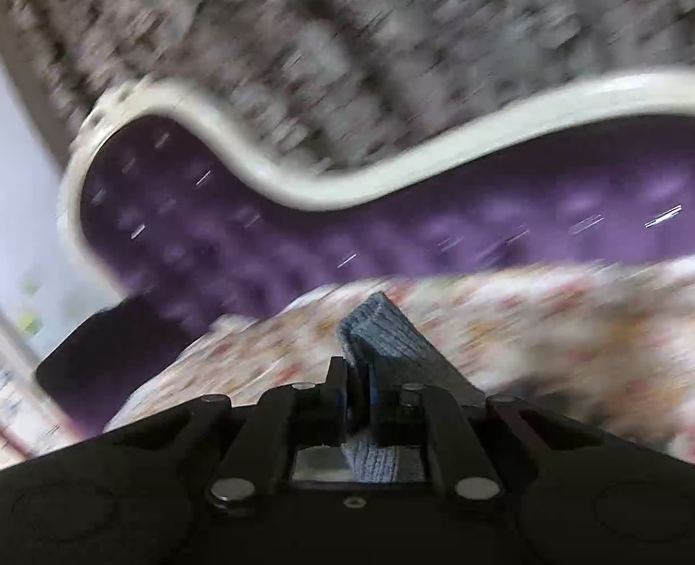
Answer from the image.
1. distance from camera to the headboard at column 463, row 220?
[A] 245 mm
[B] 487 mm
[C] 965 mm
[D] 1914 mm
B
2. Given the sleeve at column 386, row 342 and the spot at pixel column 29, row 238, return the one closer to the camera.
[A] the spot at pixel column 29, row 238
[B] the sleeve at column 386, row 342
B
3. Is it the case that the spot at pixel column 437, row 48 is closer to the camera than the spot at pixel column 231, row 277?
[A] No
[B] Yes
B
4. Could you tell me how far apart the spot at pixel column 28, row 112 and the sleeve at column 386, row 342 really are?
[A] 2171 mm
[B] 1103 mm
B
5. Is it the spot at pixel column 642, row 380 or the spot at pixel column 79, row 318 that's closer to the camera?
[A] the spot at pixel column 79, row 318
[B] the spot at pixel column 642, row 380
B
